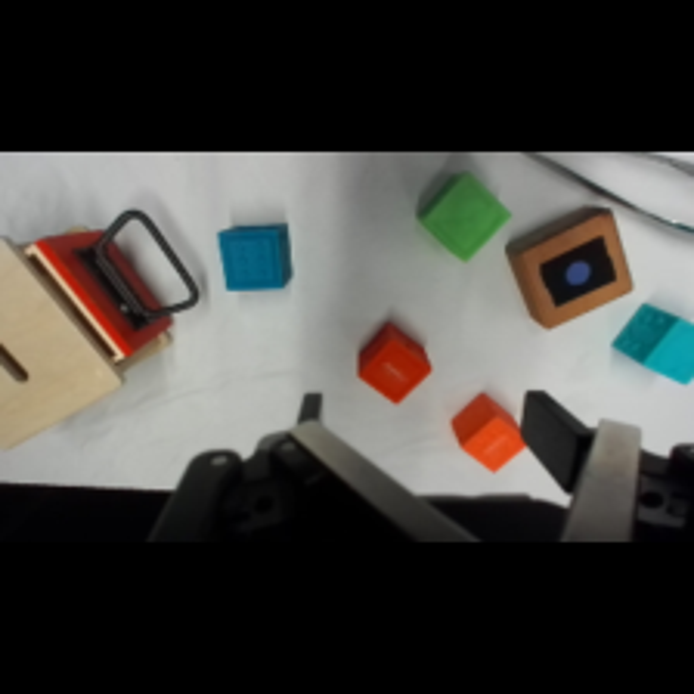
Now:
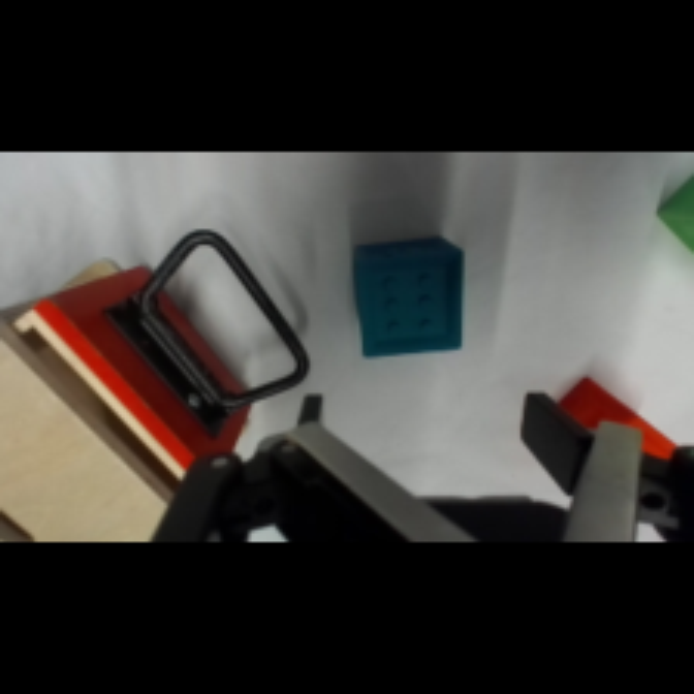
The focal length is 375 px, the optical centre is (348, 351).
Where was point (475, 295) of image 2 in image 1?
[311, 262]
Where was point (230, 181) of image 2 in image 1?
[157, 181]
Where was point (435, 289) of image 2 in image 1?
[265, 252]
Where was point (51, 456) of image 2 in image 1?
[39, 325]
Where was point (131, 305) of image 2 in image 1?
[91, 250]
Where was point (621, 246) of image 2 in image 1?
[397, 236]
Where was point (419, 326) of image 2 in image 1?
[259, 274]
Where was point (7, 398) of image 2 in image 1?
[18, 289]
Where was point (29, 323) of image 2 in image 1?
[32, 251]
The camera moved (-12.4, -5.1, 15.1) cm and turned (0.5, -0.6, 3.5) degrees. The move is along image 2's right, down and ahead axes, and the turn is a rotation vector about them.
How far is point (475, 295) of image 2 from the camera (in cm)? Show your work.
In image 1: (311, 262)
Lens distortion: small
With the camera's turn undone = (311, 262) rotated by (-0.5, 0.6, -3.5) degrees = (310, 268)
Shift in x = 310 - 475 = -165 px
Pixels from centre = 310 - 348 = -38 px
Depth = (focal length · move right - pixels from centre · move ahead) / shift = (375 · (-12.4) - (-38) · 15.1) / (-165) = (-4650 - (-573.8)) / (-165) = -4076.2 / (-165) = 24.7 cm
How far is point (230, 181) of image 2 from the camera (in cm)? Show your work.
In image 1: (157, 181)
Lens distortion: small
With the camera's turn undone = (157, 181) rotated by (-0.5, 0.6, -3.5) degrees = (153, 198)
Shift in x = 153 - 230 = -77 px
Pixels from centre = 153 - 348 = -195 px
Depth = (focal length · move right - pixels from centre · move ahead) / shift = (375 · (-12.4) - (-195) · 15.1) / (-77) = (-4650 - (-2944.5)) / (-77) = -1705.5 / (-77) = 22.1 cm
